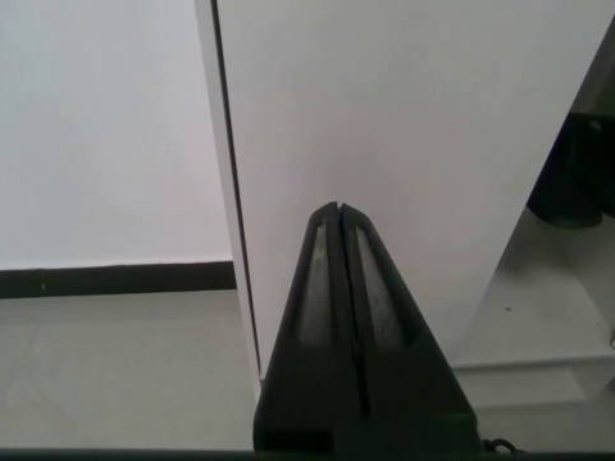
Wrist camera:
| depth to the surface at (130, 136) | 56.4 cm |
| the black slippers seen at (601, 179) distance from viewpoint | 44.0 cm |
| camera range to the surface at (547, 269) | 63.2 cm |
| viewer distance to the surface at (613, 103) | 54.9 cm |
